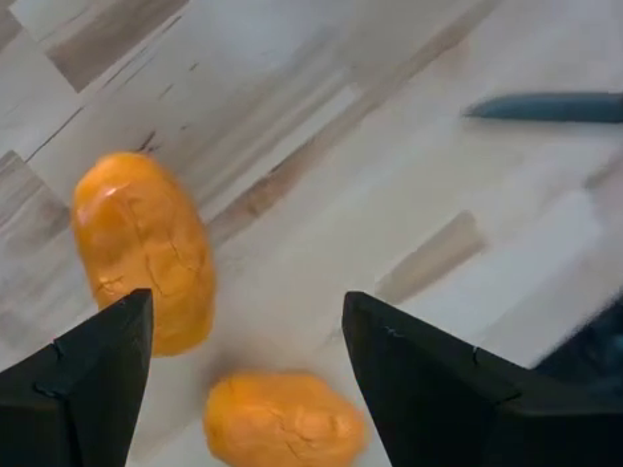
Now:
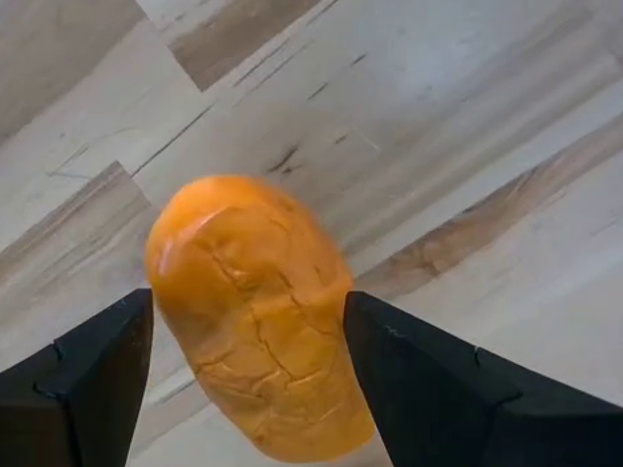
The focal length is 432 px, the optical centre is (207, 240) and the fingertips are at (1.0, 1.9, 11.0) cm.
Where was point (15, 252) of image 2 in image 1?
out of view
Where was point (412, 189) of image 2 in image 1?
[237, 157]
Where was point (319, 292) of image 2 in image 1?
[189, 240]
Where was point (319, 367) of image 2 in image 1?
[181, 290]
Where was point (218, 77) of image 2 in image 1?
[90, 80]
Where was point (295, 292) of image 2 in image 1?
[173, 240]
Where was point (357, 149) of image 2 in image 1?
[198, 132]
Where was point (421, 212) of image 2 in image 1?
[245, 173]
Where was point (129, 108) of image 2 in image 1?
[17, 105]
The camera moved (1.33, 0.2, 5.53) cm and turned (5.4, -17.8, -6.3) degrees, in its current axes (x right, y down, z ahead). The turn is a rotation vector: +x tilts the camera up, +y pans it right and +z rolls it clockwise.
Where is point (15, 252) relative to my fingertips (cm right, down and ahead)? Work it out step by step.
Same point in image 1: out of view, so can't triangulate
Depth ≈ 17.6 cm
Right of the camera = (x − centre x) × depth / focal length = (15 − 207) × 17.6 / 432 = -7.8 cm
Down from the camera = (y − centre y) × depth / focal length = (252 − 240) × 17.6 / 432 = 0.5 cm
Offset = (right, down, depth) − fingertips = (-7.8, 0.5, 17.6) − (1.0, 1.9, 11.0) = (-8.8, -1.4, 6.6) cm
Is that point where the fingertips would close? no
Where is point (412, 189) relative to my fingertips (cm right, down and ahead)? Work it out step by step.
Same point in image 1: (237, 157)
Lens distortion: small
With the camera's turn undone = (237, 157) rotated by (-5.4, 17.8, 6.3) degrees = (385, 206)
Shift in x = 385 − 412 = -27 px
Pixels from centre = 385 − 207 = 178 px
Depth = (focal length × move right − pixels from centre × move ahead) / shift = (432 × 1.33 − 178 × 5.53) / (-27) = (574.56 − 984.34) / (-27) = -409.78 / (-27) = 15.2 cm
Right of the camera = (x − centre x) × depth / focal length = (412 − 207) × 15.2 / 432 = 7.2 cm
Down from the camera = (y − centre y) × depth / focal length = (189 − 240) × 15.2 / 432 = -1.8 cm
Offset = (right, down, depth) − fingertips = (7.2, -1.8, 15.2) − (1.0, 1.9, 11.0) = (6.2, -3.7, 4.2) cm
Is that point where the fingertips would close? no
